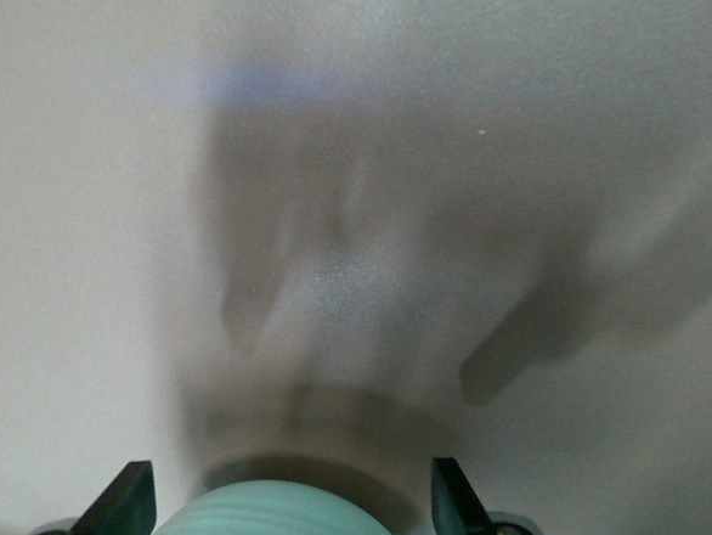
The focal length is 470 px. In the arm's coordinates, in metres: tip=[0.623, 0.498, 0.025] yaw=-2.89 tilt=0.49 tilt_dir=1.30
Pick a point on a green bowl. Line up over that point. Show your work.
Green bowl: at (263, 524)
Where the gripper would land: (314, 412)
Error right in the picture: about -0.008 m
Error up in the picture: about -0.015 m
Picture right, in the arm's axes = (cos(yaw), sin(yaw)) = (cos(-2.89), sin(-2.89)) = (-0.969, -0.249)
Picture up, in the arm's axes = (-sin(yaw), cos(yaw)) = (0.249, -0.969)
Move = error right * picture right + error up * picture up = -0.008 * (-0.969, -0.249) + (-0.015) * (0.249, -0.969) = (0.004, 0.017) m
Target = tip + move = (0.623, 0.498) + (0.004, 0.017) = (0.627, 0.515) m
Length of the move = sqrt(0.004^2 + 0.017^2) = 0.017 m
Lined up already (within 0.02 m)? 0.017 < 0.02, so yes
